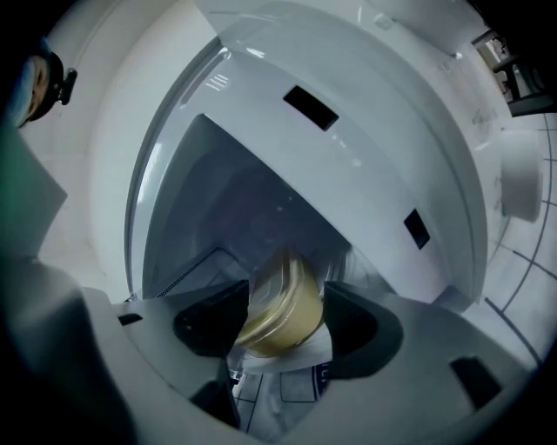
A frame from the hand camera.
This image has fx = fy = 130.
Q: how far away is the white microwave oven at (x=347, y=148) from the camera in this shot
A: 4.6 centimeters
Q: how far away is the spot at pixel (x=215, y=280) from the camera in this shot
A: 31.0 centimeters
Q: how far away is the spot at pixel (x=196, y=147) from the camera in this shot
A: 6.4 centimeters
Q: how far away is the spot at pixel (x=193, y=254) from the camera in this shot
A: 26.7 centimeters
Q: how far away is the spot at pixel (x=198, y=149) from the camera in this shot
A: 6.7 centimeters
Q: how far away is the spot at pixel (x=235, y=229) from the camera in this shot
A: 35.4 centimeters
